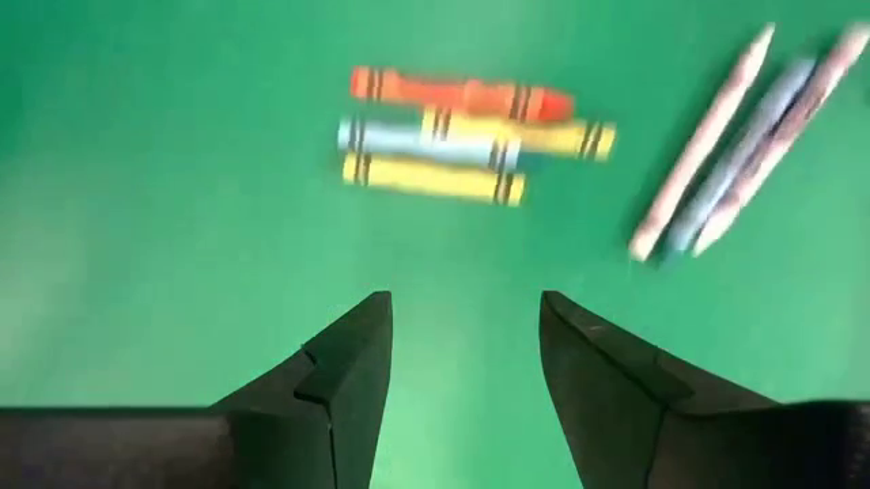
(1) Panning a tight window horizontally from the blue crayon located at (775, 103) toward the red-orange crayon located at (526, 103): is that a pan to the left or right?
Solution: left
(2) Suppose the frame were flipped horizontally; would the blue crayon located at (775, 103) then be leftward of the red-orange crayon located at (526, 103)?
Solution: yes
